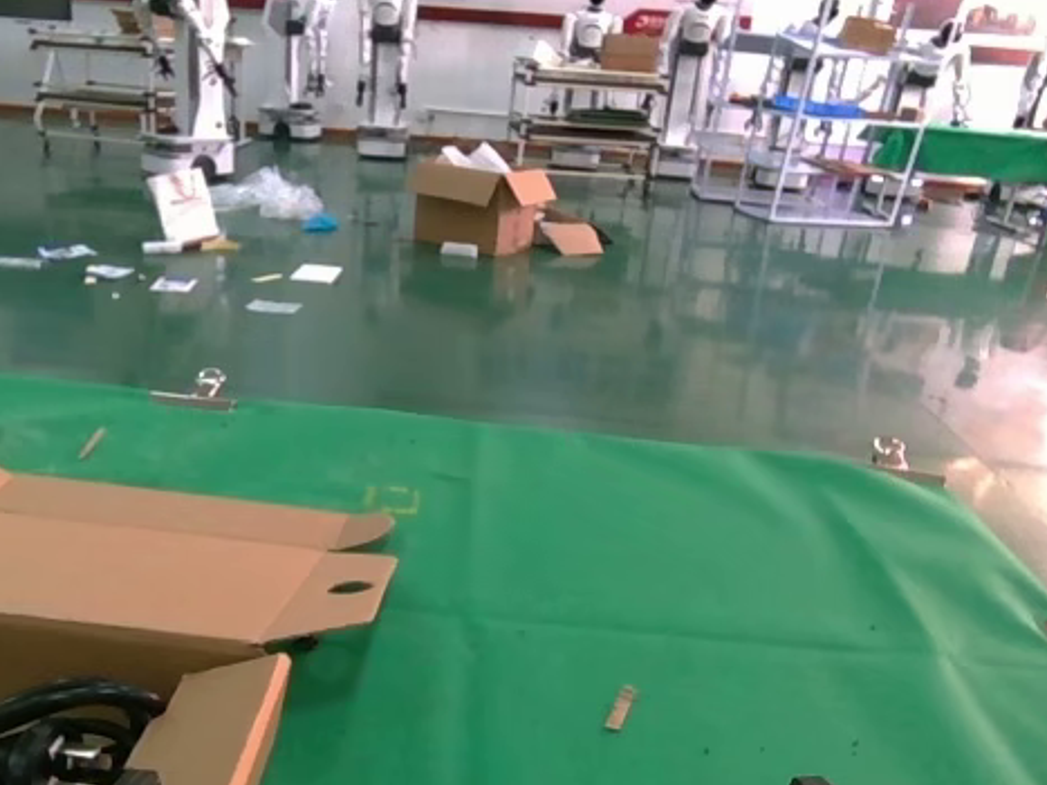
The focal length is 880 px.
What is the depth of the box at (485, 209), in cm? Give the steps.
Actual size ≈ 55.9 cm
Opposite edges: (415, 202), (533, 215)
Size in the image = √((533 - 415)² + (215 - 202)²) = 119 px
Distance from the camera = focal length × actual size / size in the image = 880 × 55.9 / 119 = 413.4 cm
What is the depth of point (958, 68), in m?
4.747
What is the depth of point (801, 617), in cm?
52.4
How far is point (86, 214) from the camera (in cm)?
423.3
